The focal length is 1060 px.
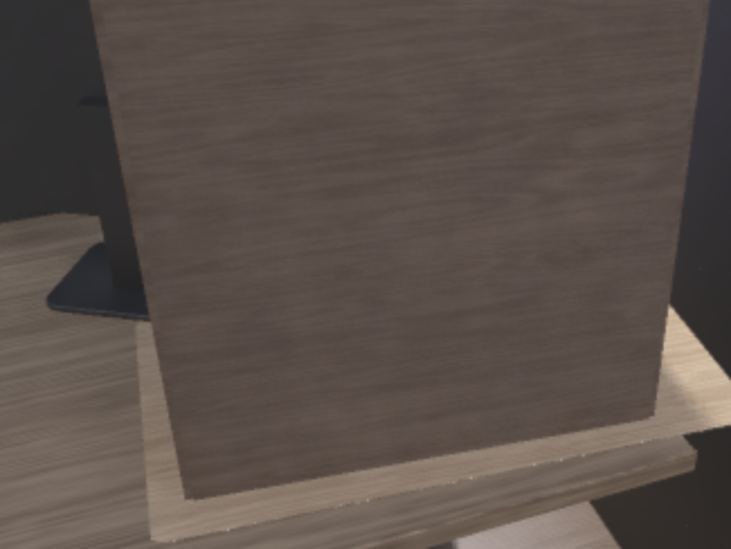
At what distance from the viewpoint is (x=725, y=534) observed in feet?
5.820

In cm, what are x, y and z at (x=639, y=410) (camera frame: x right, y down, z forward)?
(31.4, 15.6, 119.7)

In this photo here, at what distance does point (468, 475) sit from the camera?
1148 millimetres

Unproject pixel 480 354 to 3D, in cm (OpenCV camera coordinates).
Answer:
(12.0, 8.4, 110.8)

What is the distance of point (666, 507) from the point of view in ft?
6.453

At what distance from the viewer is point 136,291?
1.463 metres

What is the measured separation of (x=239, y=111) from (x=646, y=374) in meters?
0.553

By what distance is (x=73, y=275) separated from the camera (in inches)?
59.17

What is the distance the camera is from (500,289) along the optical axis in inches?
42.00

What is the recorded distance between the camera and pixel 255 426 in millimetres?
1102

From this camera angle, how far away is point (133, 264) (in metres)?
1.441

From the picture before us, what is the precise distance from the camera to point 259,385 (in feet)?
3.528

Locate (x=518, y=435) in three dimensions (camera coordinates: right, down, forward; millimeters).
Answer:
(171, 180, 1181)
